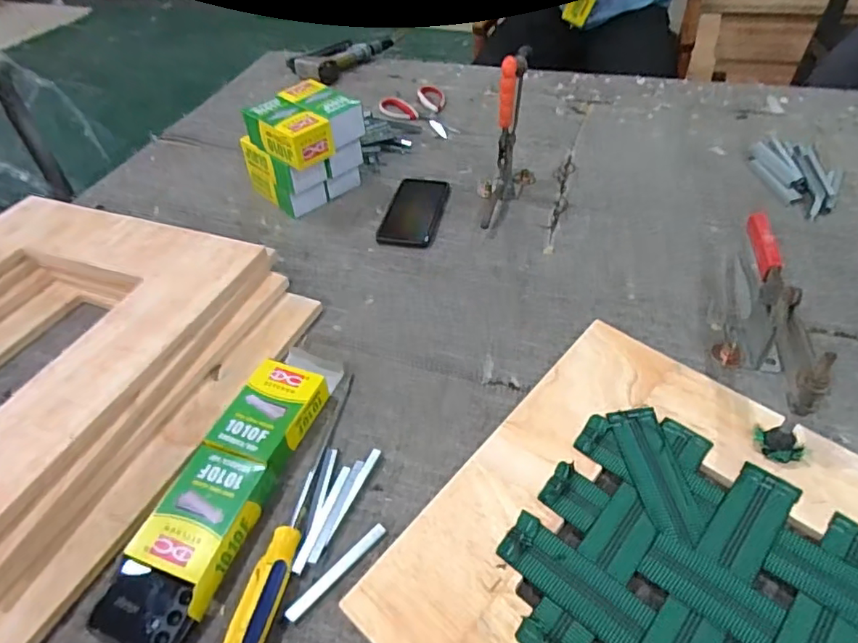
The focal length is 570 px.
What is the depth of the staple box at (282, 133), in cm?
79.3
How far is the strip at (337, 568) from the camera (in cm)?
47.8
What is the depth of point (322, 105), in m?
0.793
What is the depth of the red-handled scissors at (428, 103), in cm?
106.2
